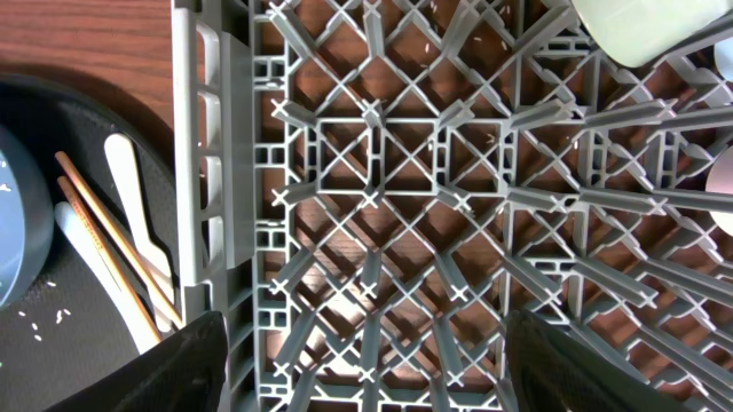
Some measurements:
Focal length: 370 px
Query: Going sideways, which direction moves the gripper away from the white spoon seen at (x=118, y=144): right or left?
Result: Right.
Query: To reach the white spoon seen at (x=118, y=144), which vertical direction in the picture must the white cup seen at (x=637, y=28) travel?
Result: Down.
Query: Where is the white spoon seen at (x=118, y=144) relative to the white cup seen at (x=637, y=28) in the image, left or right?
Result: Left.
